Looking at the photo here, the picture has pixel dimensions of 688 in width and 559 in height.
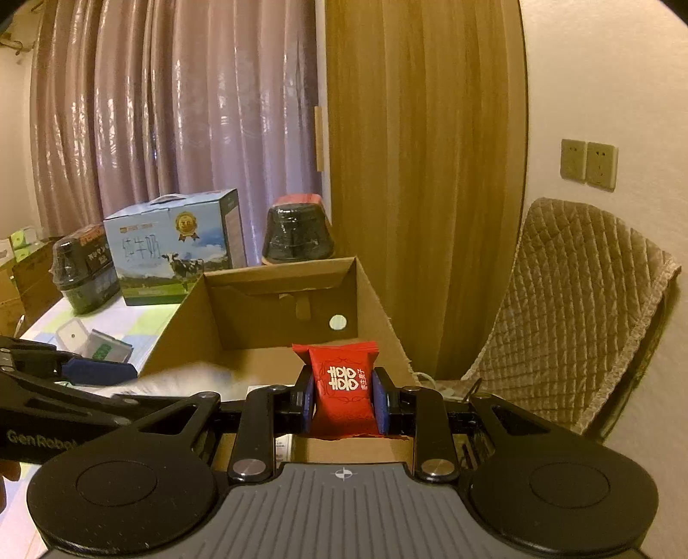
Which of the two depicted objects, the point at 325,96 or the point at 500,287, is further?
the point at 500,287

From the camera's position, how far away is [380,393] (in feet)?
0.364

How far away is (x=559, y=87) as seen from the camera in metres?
0.481

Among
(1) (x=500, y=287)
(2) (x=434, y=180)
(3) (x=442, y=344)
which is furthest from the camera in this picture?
(3) (x=442, y=344)

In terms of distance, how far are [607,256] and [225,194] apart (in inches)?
27.44

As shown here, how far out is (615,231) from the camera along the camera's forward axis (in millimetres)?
387

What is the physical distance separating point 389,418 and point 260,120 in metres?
1.527

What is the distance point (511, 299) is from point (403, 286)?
27.7 centimetres

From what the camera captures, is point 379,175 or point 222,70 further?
point 222,70

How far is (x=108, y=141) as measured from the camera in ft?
3.914

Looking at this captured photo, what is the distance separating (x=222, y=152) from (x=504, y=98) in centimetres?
124.7

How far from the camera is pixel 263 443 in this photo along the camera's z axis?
0.065 metres

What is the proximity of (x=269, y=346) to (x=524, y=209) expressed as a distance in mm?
717

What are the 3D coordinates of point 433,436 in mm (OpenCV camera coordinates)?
(21, 33, 68)

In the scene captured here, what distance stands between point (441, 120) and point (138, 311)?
786 millimetres

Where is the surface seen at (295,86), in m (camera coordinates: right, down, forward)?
(-0.214, -0.944, 1.210)

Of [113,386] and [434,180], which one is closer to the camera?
[113,386]

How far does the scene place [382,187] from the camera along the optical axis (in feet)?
2.279

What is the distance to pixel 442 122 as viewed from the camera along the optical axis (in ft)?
2.077

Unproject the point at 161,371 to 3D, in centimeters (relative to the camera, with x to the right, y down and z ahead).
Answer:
(-16.8, 7.0, 25.8)

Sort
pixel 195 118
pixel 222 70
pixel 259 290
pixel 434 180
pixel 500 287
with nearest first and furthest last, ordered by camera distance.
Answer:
pixel 259 290 → pixel 434 180 → pixel 500 287 → pixel 222 70 → pixel 195 118

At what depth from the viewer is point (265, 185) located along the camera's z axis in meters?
1.433

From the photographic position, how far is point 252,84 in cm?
121.7
